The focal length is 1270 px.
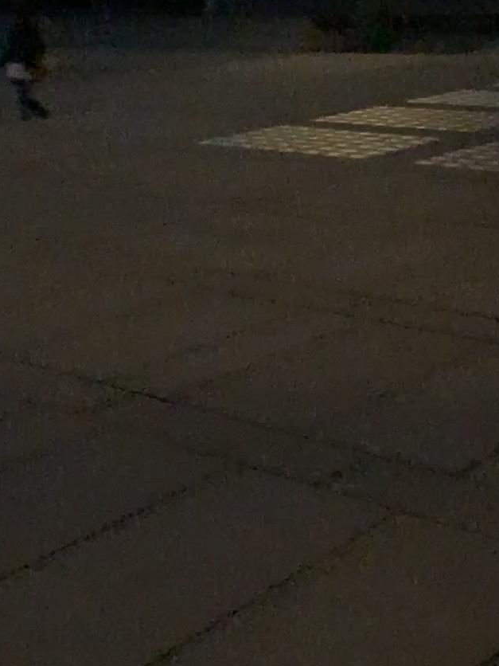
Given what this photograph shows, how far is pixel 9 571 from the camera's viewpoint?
4.10 metres

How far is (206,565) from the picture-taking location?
4.15m

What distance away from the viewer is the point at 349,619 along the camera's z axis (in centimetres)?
382

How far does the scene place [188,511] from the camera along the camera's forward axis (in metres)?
4.55
